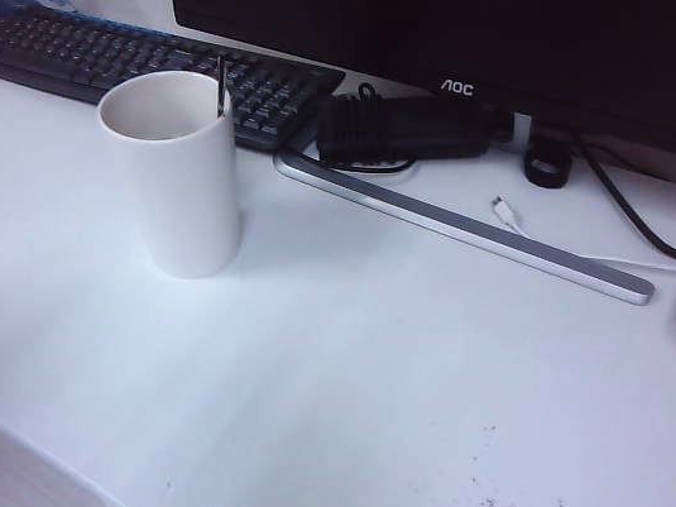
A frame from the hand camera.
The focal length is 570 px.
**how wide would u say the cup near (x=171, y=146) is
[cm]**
7.2 cm.

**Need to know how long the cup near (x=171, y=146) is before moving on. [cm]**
14.1 cm.

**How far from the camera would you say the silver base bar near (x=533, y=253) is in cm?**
42.4 cm.

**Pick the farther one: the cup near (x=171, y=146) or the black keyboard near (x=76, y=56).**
The black keyboard.

